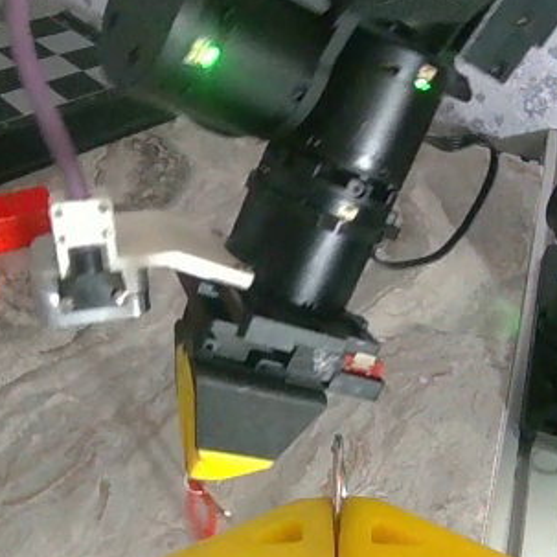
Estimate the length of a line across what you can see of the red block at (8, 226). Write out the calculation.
Physical size ≈ 4.0 cm
Edge pixels: (3, 193), (13, 249)
Size in pixels = √((13 − 3)² + (249 − 193)²) = 57 px
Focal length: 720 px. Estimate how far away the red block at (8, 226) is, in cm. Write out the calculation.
Distance = focal length × physical size ÷ size in pixels = 720 × 4.0 ÷ 57 = 50.5 cm
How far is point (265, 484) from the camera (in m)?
0.395
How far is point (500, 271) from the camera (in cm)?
56.2
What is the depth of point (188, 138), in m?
0.653
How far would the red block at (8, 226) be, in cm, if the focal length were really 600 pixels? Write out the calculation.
Distance = focal length × physical size ÷ size in pixels = 600 × 4.0 ÷ 57 = 42.1 cm
